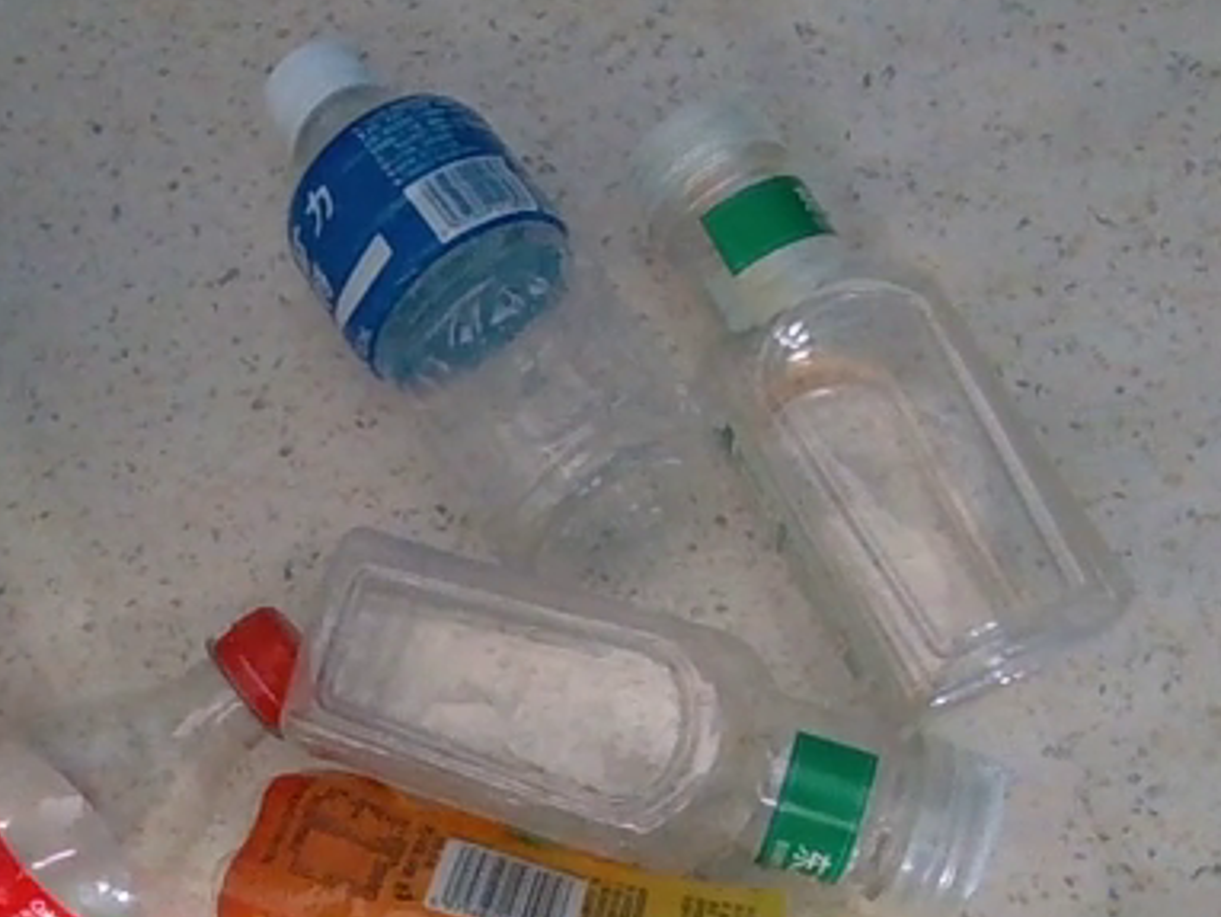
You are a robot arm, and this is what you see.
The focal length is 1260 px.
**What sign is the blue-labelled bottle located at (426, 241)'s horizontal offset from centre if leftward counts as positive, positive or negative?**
positive

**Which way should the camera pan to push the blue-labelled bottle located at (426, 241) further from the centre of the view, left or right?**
right

